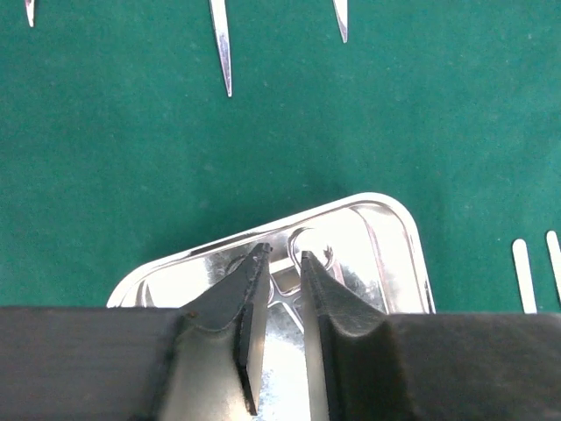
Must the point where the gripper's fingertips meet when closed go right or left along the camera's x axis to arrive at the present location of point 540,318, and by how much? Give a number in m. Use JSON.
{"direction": "right", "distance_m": 0.028}

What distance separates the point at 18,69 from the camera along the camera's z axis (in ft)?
0.56

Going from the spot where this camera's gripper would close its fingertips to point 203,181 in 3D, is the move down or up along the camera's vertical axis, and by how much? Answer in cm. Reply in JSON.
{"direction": "up", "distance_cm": 3.7}

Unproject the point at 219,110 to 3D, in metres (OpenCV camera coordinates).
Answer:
(-0.038, -0.058, 0.195)

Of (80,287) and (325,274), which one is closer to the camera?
(325,274)

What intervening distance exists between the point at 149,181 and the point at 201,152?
0.107 ft

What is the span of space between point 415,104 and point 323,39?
0.07 m

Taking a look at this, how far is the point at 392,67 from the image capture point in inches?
8.57

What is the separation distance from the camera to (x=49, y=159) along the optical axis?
17.6 centimetres

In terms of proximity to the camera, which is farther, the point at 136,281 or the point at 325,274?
the point at 136,281

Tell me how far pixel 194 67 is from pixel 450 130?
170 millimetres

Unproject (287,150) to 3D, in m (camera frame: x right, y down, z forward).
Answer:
(0.001, -0.038, 0.206)

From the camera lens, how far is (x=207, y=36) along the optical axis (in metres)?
0.19

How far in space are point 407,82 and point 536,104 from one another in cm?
10.8

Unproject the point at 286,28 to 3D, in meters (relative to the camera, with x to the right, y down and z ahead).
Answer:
(0.000, -0.109, 0.200)

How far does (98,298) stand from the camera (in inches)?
7.36

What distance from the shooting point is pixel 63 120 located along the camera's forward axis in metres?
0.18

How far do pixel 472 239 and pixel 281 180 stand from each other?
0.479ft

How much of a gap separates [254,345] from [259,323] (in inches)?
0.53

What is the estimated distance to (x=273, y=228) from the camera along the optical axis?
0.20 meters

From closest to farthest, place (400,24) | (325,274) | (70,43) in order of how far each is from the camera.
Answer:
(325,274) < (70,43) < (400,24)

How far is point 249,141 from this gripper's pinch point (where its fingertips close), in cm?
8.2

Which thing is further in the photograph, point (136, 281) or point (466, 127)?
point (466, 127)

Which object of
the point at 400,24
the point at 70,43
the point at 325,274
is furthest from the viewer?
the point at 400,24

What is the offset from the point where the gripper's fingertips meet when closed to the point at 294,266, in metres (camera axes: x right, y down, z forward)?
(0.006, 0.014, 0.063)

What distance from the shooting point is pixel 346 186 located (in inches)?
8.54

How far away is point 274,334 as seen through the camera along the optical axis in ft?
0.70
